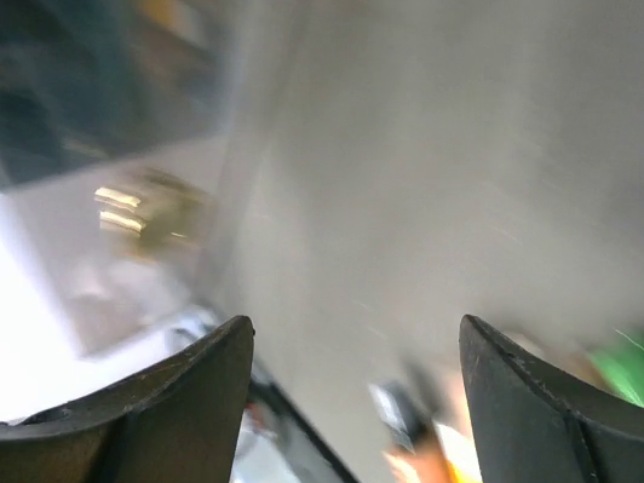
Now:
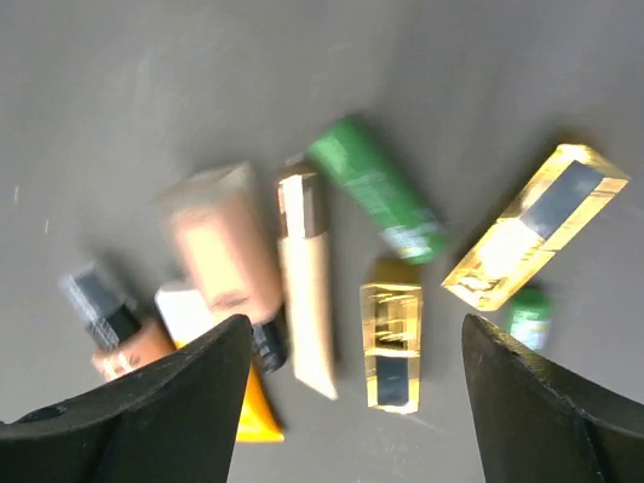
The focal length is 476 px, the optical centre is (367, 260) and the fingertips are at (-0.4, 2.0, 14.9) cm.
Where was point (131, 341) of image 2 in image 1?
[419, 454]
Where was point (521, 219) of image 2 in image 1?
out of view
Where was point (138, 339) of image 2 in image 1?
[424, 455]
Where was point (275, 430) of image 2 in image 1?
out of view
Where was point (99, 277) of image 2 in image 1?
[407, 395]
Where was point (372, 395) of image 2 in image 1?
out of view
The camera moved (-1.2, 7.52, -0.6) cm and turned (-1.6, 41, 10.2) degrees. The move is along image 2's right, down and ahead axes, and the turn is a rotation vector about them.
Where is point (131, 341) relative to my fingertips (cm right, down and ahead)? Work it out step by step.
Same point in image 1: (419, 454)
Lens distortion: small
Corrected for the turn = (419, 454) rotated by (1.6, -41, -10.2) degrees = (84, 491)
Disparity in y = 491 - 341 = 150 px
Pixels from centre = 491 - 260 = 231 px
Depth = (focal length * move down - pixels from centre * move ahead) / disparity = (476 * 7.52 - 231 * (-0.6)) / 150 = (3579.52 - (-138.6)) / 150 = 3718.12 / 150 = 24.8 cm
Right of the camera = (x - centre x) * depth / focal length = (131 - 367) * 24.8 / 476 = -12.3 cm
Down from the camera = (y - centre y) * depth / focal length = (341 - 260) * 24.8 / 476 = 4.2 cm
From the fingertips = (right, down, depth) - fingertips = (-12.3, 4.2, 24.8) - (-0.4, 2.0, 14.9) = (-11.9, 2.2, 9.9) cm
If I closed now, would that point be between the fingertips? no
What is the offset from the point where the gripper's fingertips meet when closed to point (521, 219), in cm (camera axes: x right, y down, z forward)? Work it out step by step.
Same point in image 1: out of view, so can't triangulate
Depth: about 18.4 cm
Right of the camera = (x - centre x) * depth / focal length = (521 - 367) * 18.4 / 476 = 6.0 cm
Down from the camera = (y - centre y) * depth / focal length = (219 - 260) * 18.4 / 476 = -1.6 cm
From the fingertips = (right, down, depth) - fingertips = (6.0, -1.6, 18.4) - (-0.4, 2.0, 14.9) = (6.4, -3.6, 3.5) cm
If I closed now, would that point be between the fingertips? no
